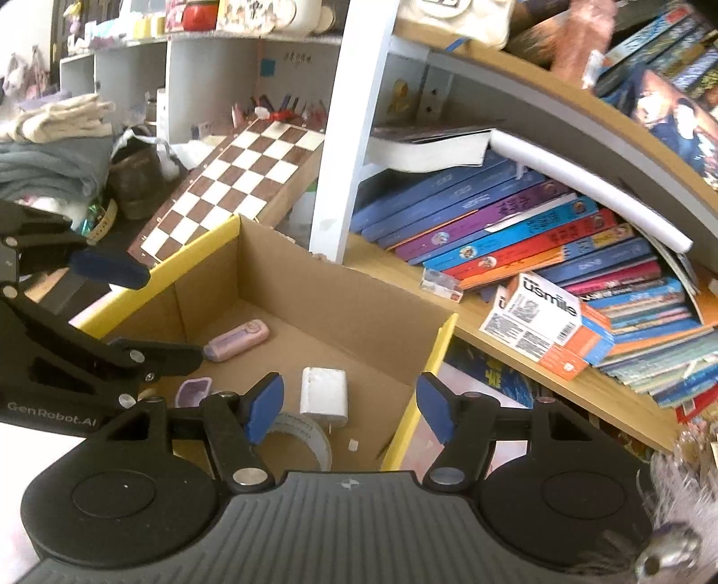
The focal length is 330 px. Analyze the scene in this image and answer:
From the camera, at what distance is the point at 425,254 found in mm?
425

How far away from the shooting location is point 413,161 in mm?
325

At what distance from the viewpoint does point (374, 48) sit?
0.766ft

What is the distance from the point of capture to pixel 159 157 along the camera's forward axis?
392mm

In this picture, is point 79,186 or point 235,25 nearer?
point 235,25

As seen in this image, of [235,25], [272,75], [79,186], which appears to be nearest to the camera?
[235,25]

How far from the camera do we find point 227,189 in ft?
1.247

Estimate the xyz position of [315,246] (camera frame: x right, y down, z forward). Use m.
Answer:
(-0.037, -0.063, 0.395)

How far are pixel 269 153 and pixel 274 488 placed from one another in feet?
1.370

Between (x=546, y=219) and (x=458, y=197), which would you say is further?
(x=458, y=197)

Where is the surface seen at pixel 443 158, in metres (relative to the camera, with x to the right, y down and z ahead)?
(0.097, -0.142, 0.308)

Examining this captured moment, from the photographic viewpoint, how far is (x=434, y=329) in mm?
290

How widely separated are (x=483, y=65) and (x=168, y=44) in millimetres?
521

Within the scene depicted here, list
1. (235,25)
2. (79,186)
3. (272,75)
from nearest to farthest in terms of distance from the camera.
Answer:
1. (235,25)
2. (79,186)
3. (272,75)

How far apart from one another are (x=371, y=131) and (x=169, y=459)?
1.276ft

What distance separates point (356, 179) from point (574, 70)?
0.811 feet

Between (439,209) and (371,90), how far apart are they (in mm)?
175

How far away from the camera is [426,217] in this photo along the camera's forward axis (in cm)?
40.3

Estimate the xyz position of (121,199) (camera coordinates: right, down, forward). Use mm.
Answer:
(-312, -139, 374)

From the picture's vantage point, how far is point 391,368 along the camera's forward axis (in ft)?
1.117

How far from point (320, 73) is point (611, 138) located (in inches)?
20.86

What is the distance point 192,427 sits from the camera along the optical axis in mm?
80
